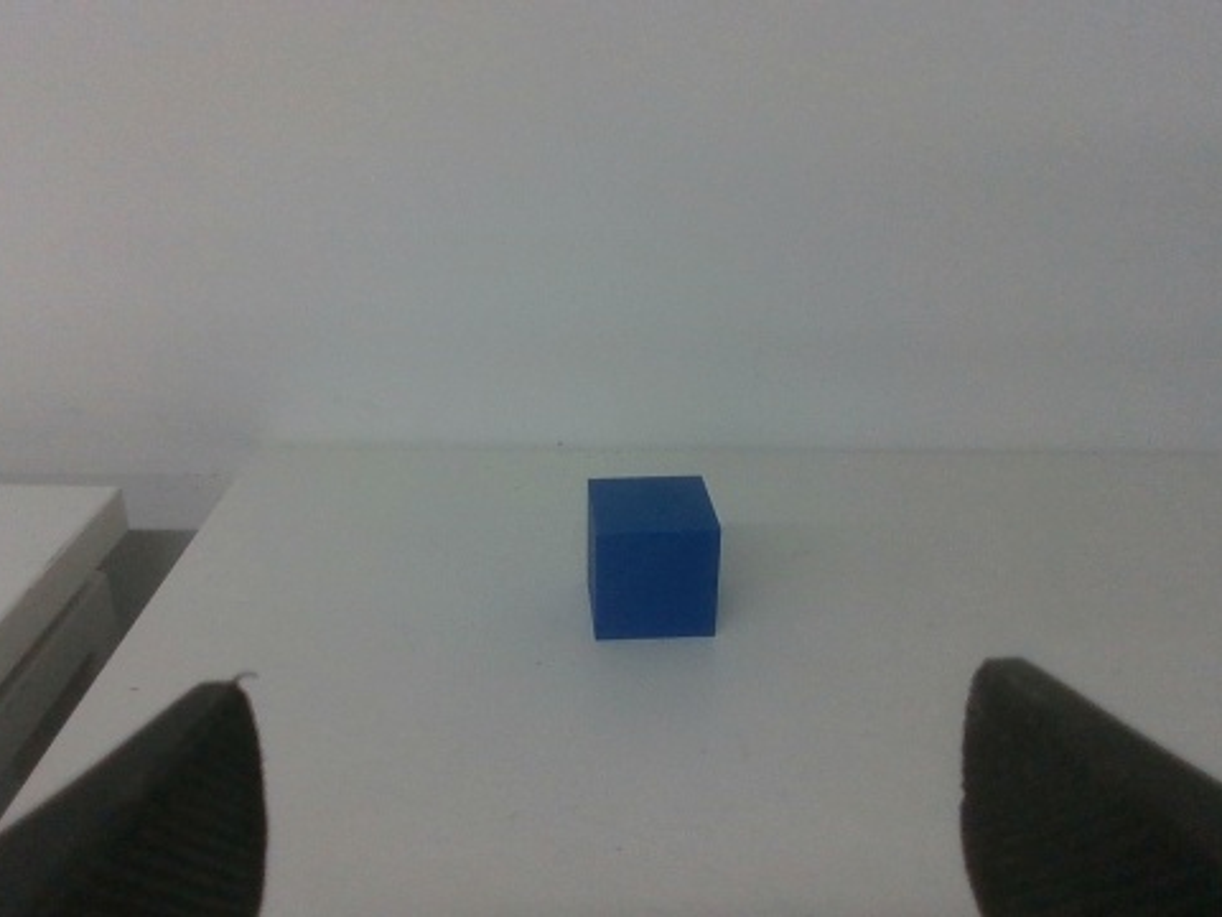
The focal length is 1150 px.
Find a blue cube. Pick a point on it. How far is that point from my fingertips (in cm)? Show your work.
Where the fingertips would meet: pixel (612, 759), depth ~ 11.9 cm
Blue cube: pixel (653, 518), depth ~ 44.9 cm
Ahead = object depth - fingertip depth = 44.9 - 11.9 = 33.0 cm
Right of the fingertips ~ 2.7 cm
Down from the fingertips ~ -0.8 cm
Total distance = sqrt(ahead**2 + right**2 + down**2) = sqrt(33.0**2 + 2.7**2 + (-0.8)**2) = 33.1 cm
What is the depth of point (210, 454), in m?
0.65
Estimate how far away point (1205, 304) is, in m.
0.60
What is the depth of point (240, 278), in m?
0.60
